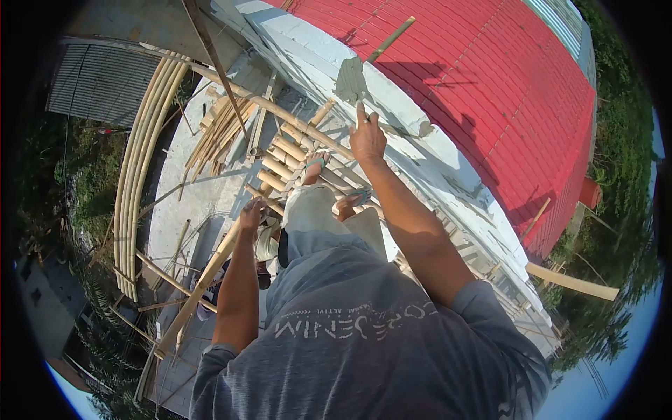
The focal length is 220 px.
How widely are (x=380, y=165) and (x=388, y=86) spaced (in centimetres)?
27.5

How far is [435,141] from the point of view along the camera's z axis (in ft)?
2.042

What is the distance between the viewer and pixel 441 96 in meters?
2.007

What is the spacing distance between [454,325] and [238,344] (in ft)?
0.909

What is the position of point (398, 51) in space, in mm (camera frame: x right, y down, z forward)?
(650, -1861, 1901)

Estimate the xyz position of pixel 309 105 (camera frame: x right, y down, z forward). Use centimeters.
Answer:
(-40.2, -132.3, 240.1)

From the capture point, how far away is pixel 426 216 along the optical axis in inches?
14.48

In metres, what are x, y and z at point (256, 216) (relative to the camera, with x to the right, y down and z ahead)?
(-0.247, 0.011, 0.591)

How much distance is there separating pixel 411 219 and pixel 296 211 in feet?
1.404

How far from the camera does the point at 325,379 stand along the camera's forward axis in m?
0.153

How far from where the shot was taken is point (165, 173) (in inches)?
97.65

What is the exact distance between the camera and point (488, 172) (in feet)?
7.349

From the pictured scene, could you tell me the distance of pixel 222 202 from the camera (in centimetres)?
280.8

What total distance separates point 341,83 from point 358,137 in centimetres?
18.7

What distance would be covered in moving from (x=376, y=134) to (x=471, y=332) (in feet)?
1.445

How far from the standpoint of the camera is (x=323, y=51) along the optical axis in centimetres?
47.2

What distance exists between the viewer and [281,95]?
2366 millimetres
